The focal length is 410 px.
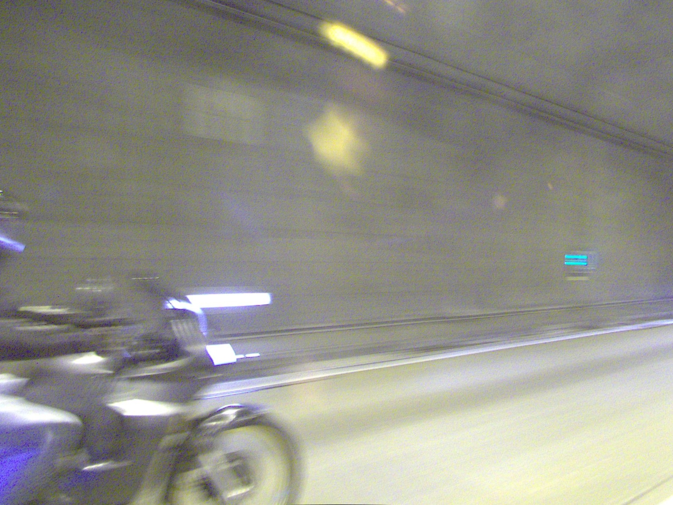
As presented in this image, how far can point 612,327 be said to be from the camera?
8.66 metres

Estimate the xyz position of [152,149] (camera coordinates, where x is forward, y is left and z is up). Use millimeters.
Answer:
(5704, 2514, 1350)

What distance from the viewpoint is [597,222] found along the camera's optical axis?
11.9m

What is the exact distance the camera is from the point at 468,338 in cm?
731

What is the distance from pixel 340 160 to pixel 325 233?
126 cm

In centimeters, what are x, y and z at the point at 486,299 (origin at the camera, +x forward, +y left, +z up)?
(956, -347, -105)

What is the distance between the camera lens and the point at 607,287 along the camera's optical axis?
12449mm

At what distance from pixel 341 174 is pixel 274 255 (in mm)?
1804

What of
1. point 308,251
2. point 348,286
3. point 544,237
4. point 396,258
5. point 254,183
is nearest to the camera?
point 254,183

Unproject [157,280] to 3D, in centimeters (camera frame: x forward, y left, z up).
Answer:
(582, 251, -38)

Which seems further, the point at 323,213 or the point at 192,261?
the point at 323,213

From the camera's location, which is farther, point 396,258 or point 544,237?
point 544,237

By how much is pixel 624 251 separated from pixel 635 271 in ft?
3.48

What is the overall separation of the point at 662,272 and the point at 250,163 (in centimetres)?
1521

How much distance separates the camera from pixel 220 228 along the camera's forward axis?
247 inches

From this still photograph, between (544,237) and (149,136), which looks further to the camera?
(544,237)

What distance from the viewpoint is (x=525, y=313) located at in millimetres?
9451

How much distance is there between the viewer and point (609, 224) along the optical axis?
484 inches

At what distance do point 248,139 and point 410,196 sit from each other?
3.39 meters

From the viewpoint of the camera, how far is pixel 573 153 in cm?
1108

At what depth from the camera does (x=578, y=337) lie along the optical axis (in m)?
7.64

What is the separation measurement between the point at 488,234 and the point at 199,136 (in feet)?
21.5

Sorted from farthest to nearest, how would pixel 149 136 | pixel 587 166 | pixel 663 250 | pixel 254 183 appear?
pixel 663 250 > pixel 587 166 > pixel 254 183 > pixel 149 136
